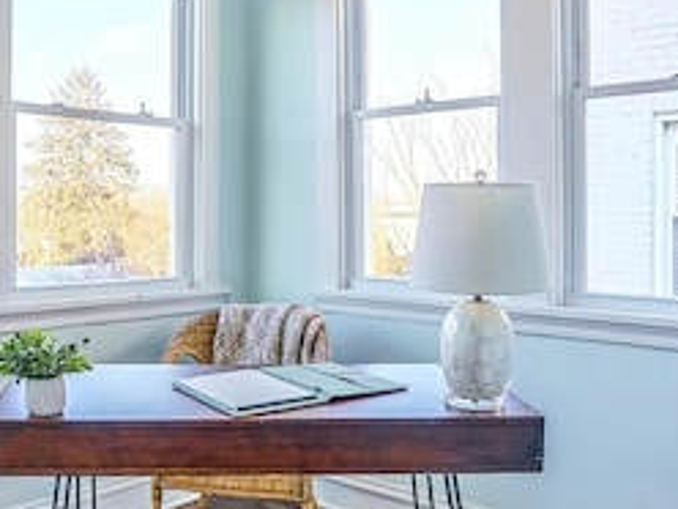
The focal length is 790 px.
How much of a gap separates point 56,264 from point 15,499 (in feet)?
2.88

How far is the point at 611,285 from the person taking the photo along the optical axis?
283 cm

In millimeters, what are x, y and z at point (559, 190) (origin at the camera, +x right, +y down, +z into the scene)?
(714, -223, 2841)

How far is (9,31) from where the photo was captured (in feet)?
8.66

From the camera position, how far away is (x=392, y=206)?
10.9 ft

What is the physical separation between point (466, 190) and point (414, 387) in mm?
604

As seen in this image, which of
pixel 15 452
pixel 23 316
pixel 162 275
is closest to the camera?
pixel 15 452

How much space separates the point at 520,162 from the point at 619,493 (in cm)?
112

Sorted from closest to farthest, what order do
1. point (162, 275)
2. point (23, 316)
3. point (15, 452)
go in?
point (15, 452)
point (23, 316)
point (162, 275)

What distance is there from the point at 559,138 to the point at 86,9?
6.07 ft

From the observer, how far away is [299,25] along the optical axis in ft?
11.3

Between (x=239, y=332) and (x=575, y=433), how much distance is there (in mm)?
1244

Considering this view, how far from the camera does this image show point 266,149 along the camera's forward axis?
3.60 metres

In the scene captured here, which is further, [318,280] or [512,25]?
[318,280]

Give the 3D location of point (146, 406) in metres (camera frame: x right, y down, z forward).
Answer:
(-0.48, 0.37, 1.91)

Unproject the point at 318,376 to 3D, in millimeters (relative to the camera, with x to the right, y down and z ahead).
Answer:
(-73, 338, 2244)

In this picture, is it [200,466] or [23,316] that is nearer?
[200,466]

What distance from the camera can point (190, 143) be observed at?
3445 mm

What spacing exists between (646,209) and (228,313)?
155 centimetres

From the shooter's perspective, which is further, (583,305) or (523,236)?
(583,305)

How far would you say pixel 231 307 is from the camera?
3218 mm

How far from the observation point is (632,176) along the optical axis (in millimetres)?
2770

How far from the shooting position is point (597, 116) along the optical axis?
2826 mm
